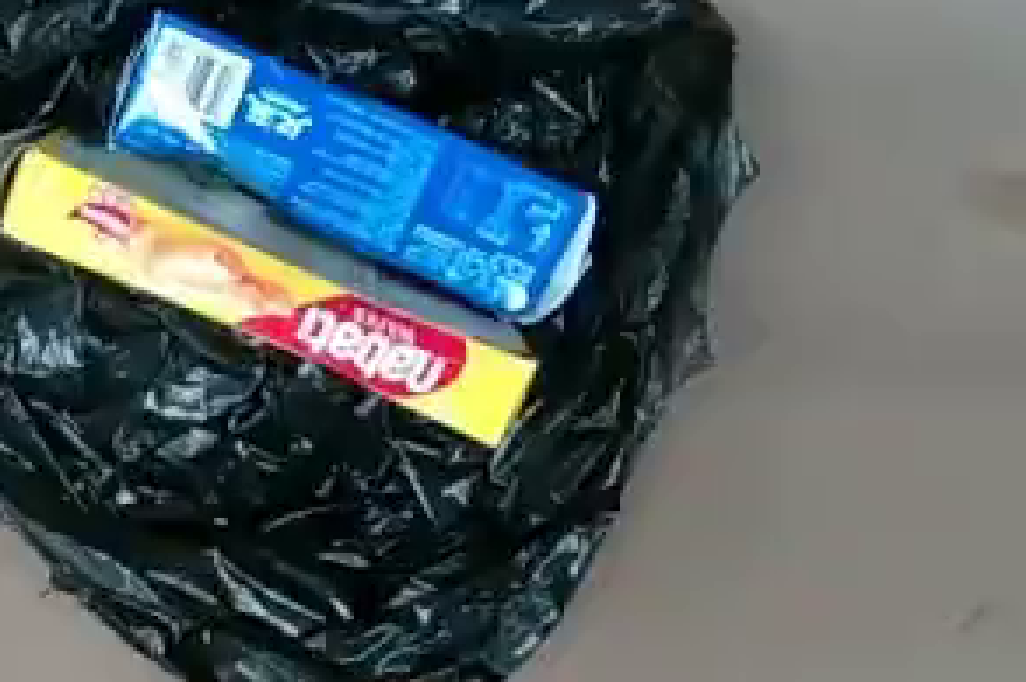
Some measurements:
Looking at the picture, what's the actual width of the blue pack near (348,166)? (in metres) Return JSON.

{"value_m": 0.055}

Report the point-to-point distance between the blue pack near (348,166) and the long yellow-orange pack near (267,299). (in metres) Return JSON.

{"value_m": 0.061}

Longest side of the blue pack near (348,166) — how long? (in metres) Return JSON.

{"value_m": 0.186}

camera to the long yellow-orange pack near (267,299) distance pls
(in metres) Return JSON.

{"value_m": 0.481}

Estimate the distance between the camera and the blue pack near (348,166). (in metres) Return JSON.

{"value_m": 0.500}

